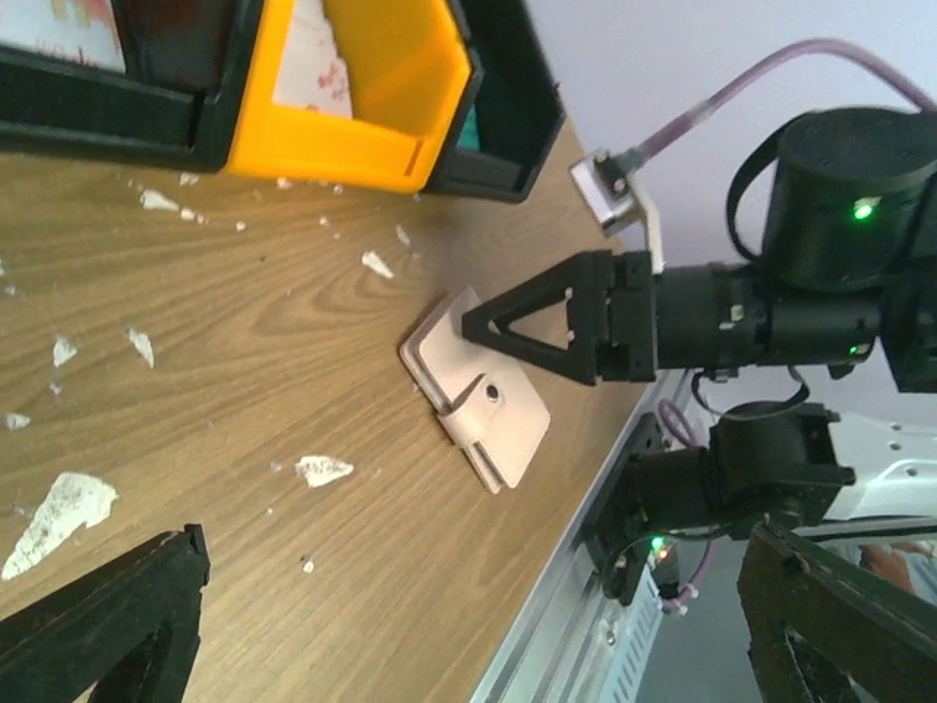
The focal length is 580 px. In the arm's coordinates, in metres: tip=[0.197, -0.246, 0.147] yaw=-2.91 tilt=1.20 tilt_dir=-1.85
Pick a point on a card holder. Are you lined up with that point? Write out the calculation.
Card holder: at (486, 402)
Where the gripper would land if it went straight down: (115, 611)
Gap right in the image: about 0.163 m
Gap up in the image: about 0.120 m
Image right, in the arm's axes = (cos(yaw), sin(yaw)) = (cos(-2.91), sin(-2.91)) = (-0.973, -0.230)
Image up, in the arm's axes = (-sin(yaw), cos(yaw)) = (0.230, -0.973)
Move = gap right * image right + gap up * image up = 0.163 * (-0.973, -0.230) + 0.120 * (0.230, -0.973) = (-0.131, -0.154) m
Target = tip + move = (0.197, -0.246) + (-0.131, -0.154) = (0.066, -0.400) m
Length of the move = sqrt((-0.131)^2 + (-0.154)^2) = 0.202 m
Lined up (within 0.02 m)? 0.202 >= 0.02, so no
